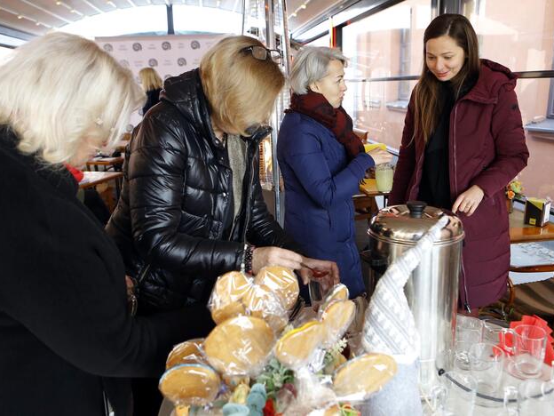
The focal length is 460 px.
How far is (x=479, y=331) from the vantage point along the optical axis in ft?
3.38

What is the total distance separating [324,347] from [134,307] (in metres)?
0.52

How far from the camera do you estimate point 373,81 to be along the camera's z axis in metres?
8.28

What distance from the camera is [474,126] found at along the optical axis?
1.66 metres

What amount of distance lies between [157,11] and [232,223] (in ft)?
42.5

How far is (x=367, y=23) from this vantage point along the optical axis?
8.59m

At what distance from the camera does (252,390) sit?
2.09ft

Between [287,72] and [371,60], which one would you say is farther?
[371,60]

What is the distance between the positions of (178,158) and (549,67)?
314 centimetres

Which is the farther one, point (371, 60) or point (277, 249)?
point (371, 60)

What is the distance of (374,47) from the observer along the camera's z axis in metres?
8.32

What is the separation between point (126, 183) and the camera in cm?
129

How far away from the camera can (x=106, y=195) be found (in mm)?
5110

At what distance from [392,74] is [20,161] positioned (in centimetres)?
756

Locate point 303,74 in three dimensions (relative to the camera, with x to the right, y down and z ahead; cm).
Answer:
(11, -57, 195)

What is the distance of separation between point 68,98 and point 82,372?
1.71ft

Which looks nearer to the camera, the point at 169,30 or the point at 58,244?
the point at 58,244

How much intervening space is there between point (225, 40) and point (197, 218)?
492 mm

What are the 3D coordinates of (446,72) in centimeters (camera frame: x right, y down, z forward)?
(63, -50, 172)

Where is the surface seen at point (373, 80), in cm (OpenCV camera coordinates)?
(169, -223, 811)

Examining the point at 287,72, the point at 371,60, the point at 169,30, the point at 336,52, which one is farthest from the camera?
the point at 169,30

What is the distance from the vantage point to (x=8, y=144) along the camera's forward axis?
746 millimetres

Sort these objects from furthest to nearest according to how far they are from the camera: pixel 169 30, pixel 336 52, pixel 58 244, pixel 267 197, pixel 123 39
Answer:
pixel 169 30
pixel 123 39
pixel 267 197
pixel 336 52
pixel 58 244
